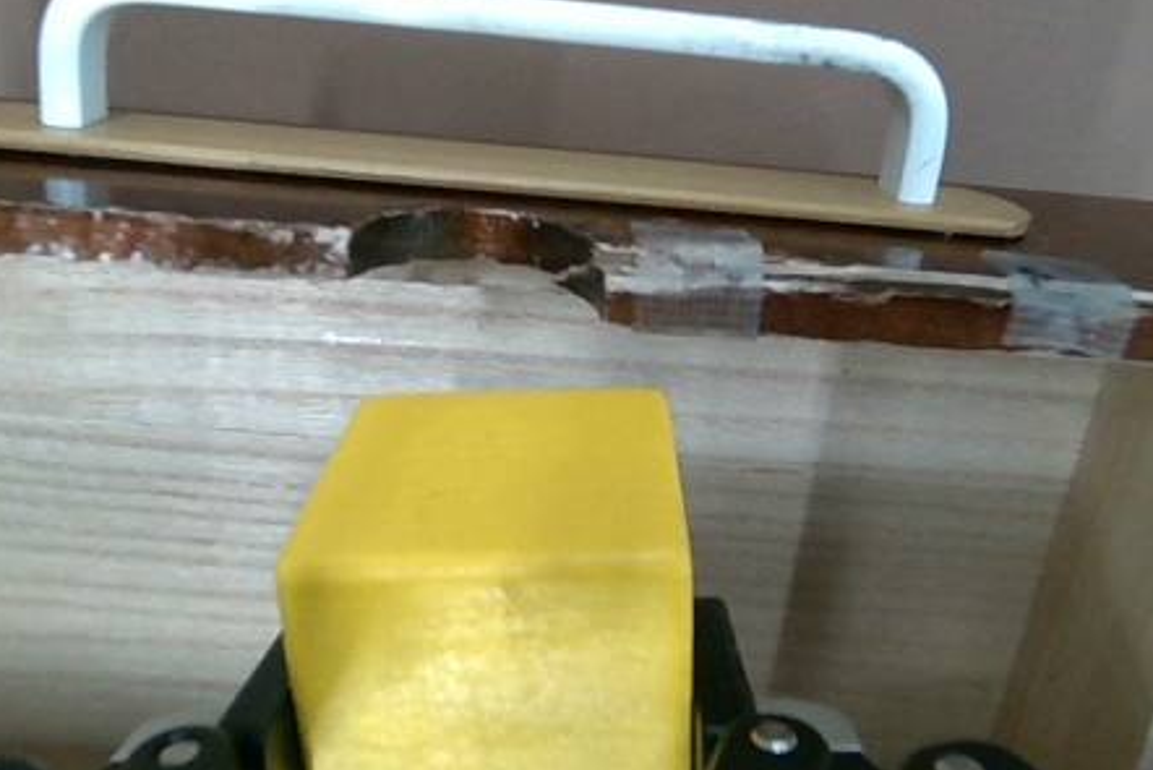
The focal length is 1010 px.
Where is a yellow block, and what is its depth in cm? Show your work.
Pixel: (483, 567)
Edges: (285, 634), (689, 634)
Size in pixels = 689 − 285 = 404 px
Physical size ≈ 4.7 cm
Depth = focal length × physical size ÷ size in pixels = 1010 × 4.7 ÷ 404 = 11.8 cm
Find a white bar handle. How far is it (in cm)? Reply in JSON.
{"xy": [79, 14], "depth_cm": 17.4}
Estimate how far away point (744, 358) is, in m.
0.23
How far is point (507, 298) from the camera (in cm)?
22.5
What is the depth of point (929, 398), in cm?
23.8
